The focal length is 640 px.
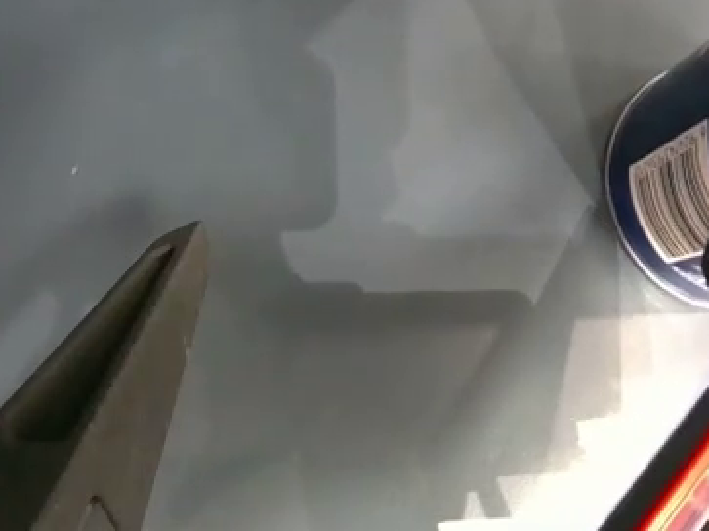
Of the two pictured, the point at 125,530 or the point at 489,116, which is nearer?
the point at 125,530

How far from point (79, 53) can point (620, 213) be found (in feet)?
0.492

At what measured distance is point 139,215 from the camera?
17.2 centimetres

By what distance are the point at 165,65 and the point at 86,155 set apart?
0.104 feet

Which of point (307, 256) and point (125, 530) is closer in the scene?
point (125, 530)

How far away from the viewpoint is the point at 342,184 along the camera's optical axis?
172mm

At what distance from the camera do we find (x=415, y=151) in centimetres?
17.3

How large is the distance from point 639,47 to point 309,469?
0.147 metres

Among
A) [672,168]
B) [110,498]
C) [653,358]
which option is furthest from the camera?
[653,358]

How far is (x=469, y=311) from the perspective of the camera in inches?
6.52

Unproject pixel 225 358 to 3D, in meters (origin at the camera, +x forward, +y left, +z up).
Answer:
(0.165, 0.032, -0.024)

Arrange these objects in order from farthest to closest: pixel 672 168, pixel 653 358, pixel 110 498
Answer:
1. pixel 653 358
2. pixel 672 168
3. pixel 110 498

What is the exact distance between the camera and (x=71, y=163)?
174mm

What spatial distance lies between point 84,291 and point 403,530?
100 mm

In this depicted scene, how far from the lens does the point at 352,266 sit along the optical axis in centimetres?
16.8

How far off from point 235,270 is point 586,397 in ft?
0.318

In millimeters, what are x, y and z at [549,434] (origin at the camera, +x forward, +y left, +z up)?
(160, -50, -43)

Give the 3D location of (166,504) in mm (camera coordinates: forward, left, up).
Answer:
(159, 45, -59)

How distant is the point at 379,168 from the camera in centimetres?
17.2

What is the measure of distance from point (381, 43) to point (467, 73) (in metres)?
0.025

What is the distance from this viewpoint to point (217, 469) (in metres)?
0.161

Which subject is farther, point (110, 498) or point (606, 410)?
point (606, 410)

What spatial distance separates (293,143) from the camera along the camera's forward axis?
174 millimetres
